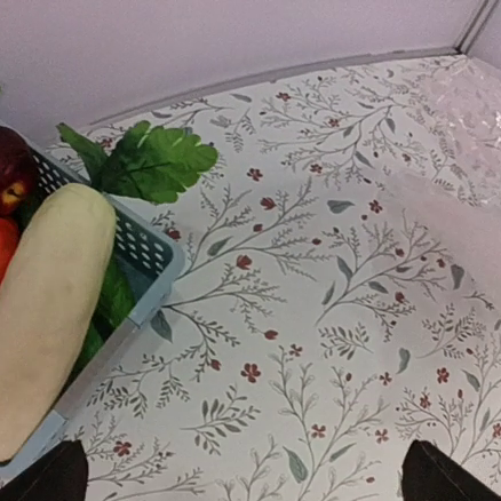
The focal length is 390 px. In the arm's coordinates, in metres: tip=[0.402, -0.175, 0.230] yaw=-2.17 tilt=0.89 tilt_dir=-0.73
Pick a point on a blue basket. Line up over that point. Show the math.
Blue basket: at (151, 260)
Spot straight below the gripper: (203, 447)
Offset right in the picture ≈ -0.049 m
Offset up in the picture ≈ 0.147 m
Picture right, in the arm's axes = (cos(yaw), sin(yaw)) = (cos(-2.17), sin(-2.17)) = (-0.564, -0.826)
Picture up, in the arm's axes = (-sin(yaw), cos(yaw)) = (0.826, -0.564)
Move = offset right · picture right + offset up · picture up = -0.049 · (-0.564, -0.826) + 0.147 · (0.826, -0.564) = (0.149, -0.042) m
Target = tip + move = (0.402, -0.175) + (0.149, -0.042) = (0.551, -0.217) m
Distance to move = √(0.149² + (-0.042)²) = 0.155 m
Lined up to begin with (within 0.02 m)? 0.155 ≥ 0.02, so no
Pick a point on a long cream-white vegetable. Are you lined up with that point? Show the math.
Long cream-white vegetable: at (42, 311)
Spot straight below the gripper: (203, 447)
Offset right in the picture ≈ -0.107 m
Offset up in the picture ≈ 0.076 m
Picture right, in the arm's axes = (cos(yaw), sin(yaw)) = (cos(-2.17), sin(-2.17)) = (-0.564, -0.826)
Picture up, in the arm's axes = (-sin(yaw), cos(yaw)) = (0.826, -0.564)
Move = offset right · picture right + offset up · picture up = -0.107 · (-0.564, -0.826) + 0.076 · (0.826, -0.564) = (0.123, 0.046) m
Target = tip + move = (0.402, -0.175) + (0.123, 0.046) = (0.525, -0.129) m
Distance to move = √(0.123² + 0.046²) = 0.131 m
Lined up (within 0.02 m)? 0.131 ≥ 0.02, so no
